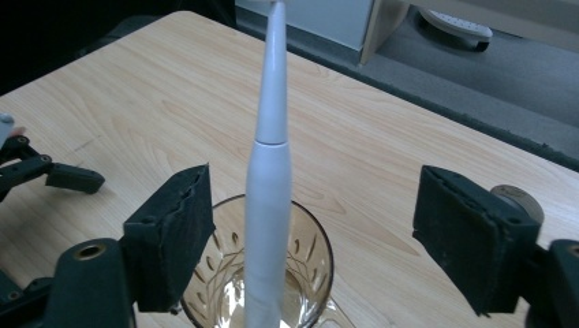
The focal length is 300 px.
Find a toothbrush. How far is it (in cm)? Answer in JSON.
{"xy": [268, 187], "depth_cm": 13.9}
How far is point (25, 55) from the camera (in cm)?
109.3
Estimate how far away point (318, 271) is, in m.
0.163
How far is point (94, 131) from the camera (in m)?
0.326
